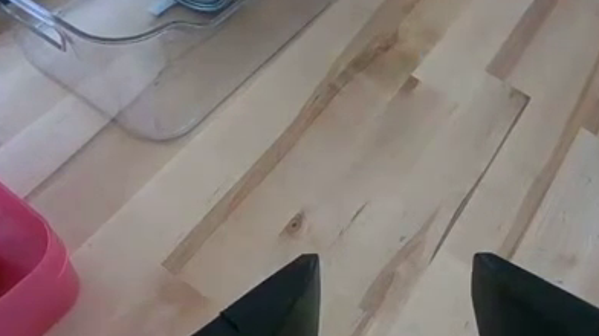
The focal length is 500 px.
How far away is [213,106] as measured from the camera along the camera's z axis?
357mm

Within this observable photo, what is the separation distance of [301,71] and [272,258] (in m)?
0.15

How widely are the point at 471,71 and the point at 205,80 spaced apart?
0.20 meters

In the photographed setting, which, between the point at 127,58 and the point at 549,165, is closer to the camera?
the point at 549,165

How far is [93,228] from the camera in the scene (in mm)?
309

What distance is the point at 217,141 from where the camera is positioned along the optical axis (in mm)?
343

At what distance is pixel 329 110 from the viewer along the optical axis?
0.36 metres

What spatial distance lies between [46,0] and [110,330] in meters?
0.26

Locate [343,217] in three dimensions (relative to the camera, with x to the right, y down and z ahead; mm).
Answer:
(29, 32, 318)

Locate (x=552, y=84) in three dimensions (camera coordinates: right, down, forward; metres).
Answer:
(0.205, -0.068, 0.383)

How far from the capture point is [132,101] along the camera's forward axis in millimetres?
356

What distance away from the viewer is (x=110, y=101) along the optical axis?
355mm

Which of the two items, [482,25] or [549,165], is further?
[482,25]

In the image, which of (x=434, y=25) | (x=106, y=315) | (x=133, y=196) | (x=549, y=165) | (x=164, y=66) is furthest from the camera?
(x=434, y=25)

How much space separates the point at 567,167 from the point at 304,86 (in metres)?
0.20

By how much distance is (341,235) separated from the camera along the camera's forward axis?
31.2 centimetres

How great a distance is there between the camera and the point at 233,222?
0.31m

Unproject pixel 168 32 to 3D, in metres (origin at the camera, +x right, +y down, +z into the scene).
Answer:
(-0.097, -0.102, 0.389)

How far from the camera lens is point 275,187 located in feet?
1.07

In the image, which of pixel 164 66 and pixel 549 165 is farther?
pixel 164 66

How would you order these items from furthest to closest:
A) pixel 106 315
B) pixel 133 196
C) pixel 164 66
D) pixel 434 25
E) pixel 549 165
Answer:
pixel 434 25 → pixel 164 66 → pixel 549 165 → pixel 133 196 → pixel 106 315

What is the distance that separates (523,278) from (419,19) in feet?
1.18

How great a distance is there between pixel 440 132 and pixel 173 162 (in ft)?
0.61
